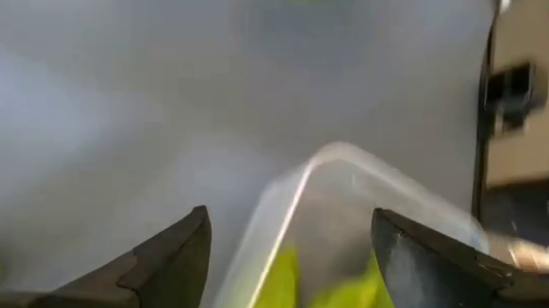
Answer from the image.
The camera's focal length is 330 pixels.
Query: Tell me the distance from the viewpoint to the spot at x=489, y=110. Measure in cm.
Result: about 34.9 cm
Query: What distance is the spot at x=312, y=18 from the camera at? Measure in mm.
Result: about 301 mm
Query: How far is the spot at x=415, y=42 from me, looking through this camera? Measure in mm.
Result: about 343 mm
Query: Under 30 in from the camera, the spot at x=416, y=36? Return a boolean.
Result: true
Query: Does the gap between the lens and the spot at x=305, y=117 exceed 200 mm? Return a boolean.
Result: true
